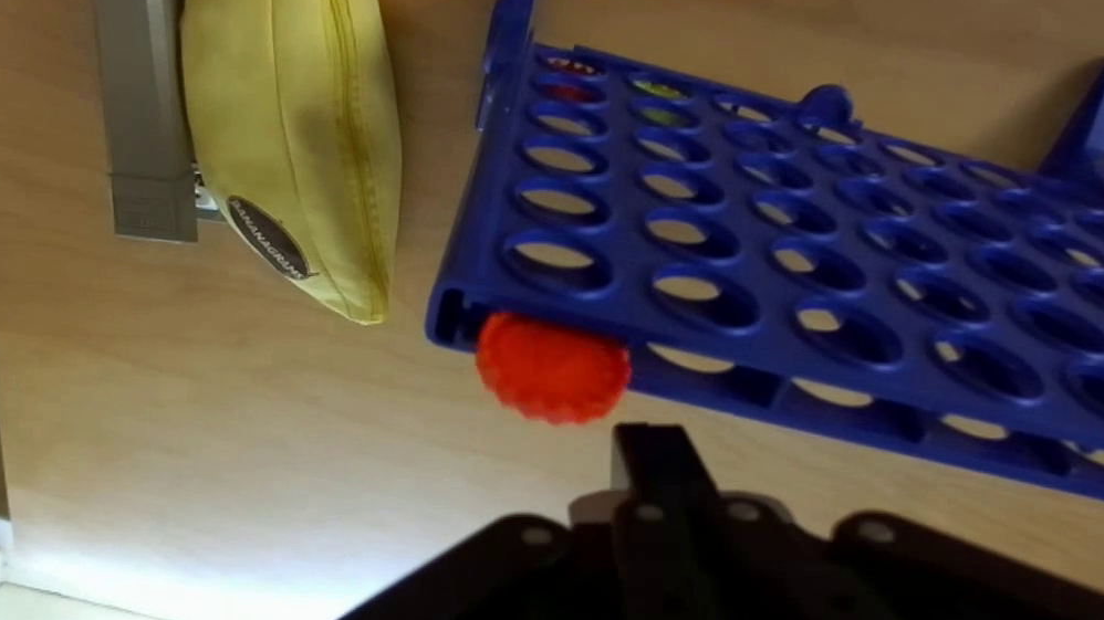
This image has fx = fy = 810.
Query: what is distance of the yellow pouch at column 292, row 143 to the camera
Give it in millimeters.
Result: About 368 mm.
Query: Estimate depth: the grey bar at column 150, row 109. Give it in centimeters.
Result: About 36.5 cm.
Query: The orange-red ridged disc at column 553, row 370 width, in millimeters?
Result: About 20 mm.
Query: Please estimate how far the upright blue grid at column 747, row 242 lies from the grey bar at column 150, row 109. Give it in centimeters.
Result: About 28.5 cm.
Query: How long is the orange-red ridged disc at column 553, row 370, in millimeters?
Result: About 31 mm.
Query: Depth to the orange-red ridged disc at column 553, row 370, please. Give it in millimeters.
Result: About 163 mm.
